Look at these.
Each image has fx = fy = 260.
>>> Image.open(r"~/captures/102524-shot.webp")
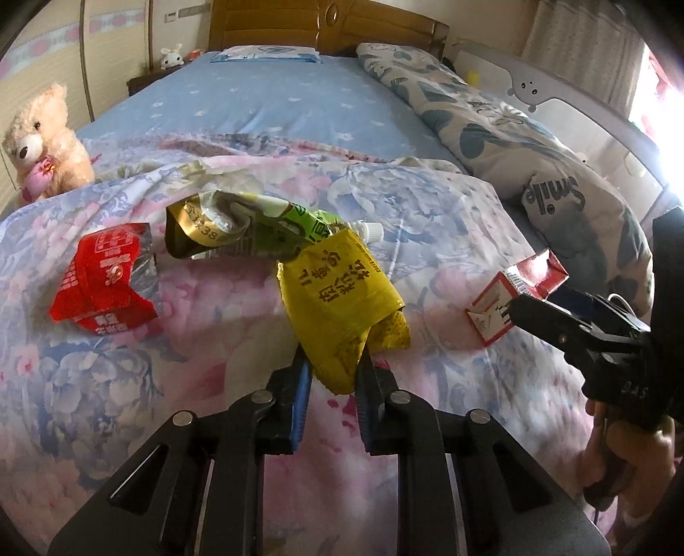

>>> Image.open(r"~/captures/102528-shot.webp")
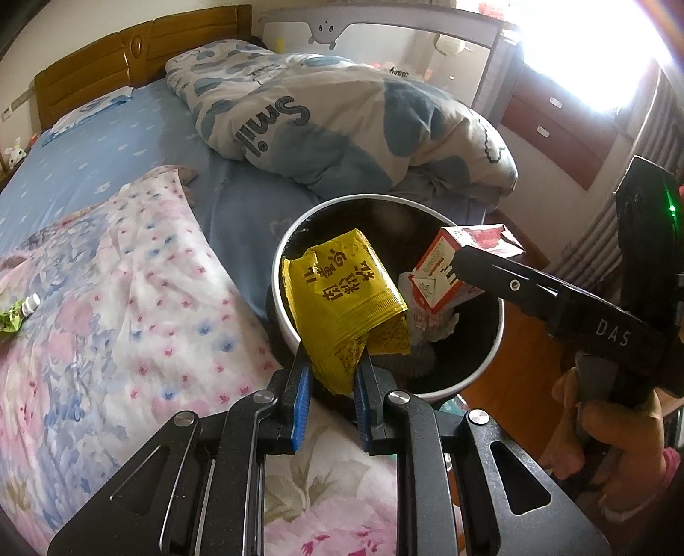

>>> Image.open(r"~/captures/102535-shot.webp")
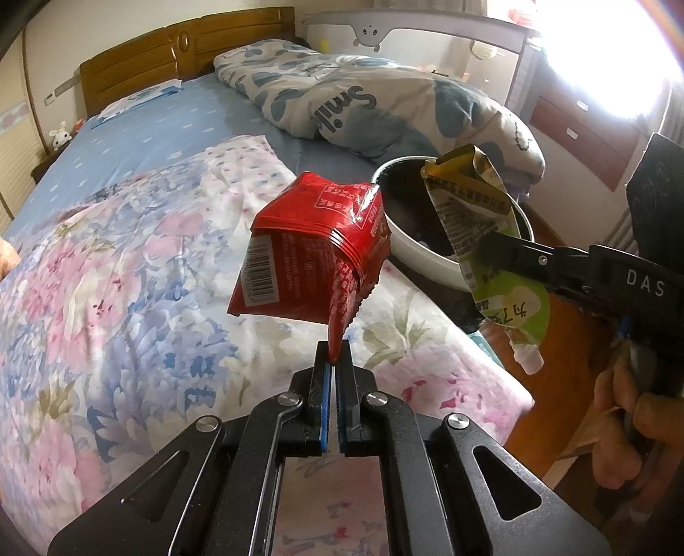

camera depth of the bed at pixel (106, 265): 213 mm.
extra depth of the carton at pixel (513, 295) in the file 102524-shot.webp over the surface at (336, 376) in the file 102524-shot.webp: 26 mm.
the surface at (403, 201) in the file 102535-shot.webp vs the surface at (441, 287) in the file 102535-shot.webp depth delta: 122 mm.
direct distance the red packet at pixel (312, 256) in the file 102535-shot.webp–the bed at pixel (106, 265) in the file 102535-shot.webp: 264 mm.
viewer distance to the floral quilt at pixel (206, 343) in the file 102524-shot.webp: 133 mm.
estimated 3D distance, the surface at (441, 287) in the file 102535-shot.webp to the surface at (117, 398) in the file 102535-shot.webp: 286 mm.
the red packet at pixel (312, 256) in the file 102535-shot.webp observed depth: 98 mm.
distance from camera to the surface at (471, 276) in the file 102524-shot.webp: 192 mm.
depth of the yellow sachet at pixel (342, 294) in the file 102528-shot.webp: 105 mm.
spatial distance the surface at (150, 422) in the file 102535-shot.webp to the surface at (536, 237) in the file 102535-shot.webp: 1719 mm.
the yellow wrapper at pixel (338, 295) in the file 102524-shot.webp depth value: 106 mm.
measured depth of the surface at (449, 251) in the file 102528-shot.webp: 135 mm.
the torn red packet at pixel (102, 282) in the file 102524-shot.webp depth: 102 mm.
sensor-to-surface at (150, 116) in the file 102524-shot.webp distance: 501 mm.
